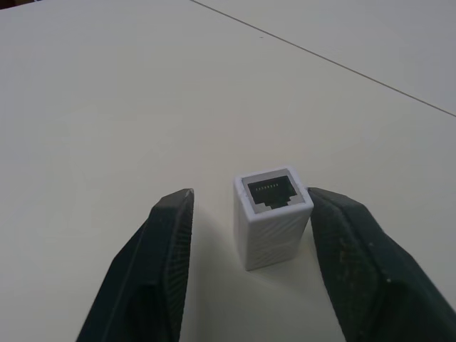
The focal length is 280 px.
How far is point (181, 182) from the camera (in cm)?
12.3
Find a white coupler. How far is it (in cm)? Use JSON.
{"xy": [272, 214], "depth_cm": 7.9}
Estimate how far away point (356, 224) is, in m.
0.071
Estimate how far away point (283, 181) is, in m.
0.088
